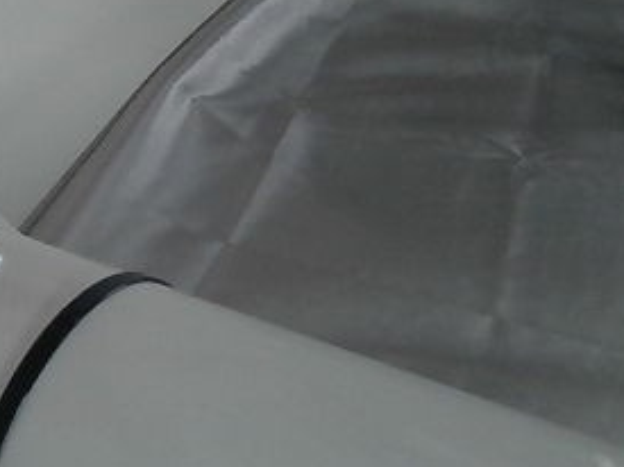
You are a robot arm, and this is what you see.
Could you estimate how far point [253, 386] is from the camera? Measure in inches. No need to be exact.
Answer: ~12 inches
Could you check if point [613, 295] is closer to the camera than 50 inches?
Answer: Yes
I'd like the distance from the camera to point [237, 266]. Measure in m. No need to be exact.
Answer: ~0.73 meters
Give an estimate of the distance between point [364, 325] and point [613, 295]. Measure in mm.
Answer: ~188 millimeters
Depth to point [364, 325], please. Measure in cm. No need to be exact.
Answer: ~70 centimeters
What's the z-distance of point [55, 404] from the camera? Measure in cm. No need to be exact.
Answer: ~29 centimeters
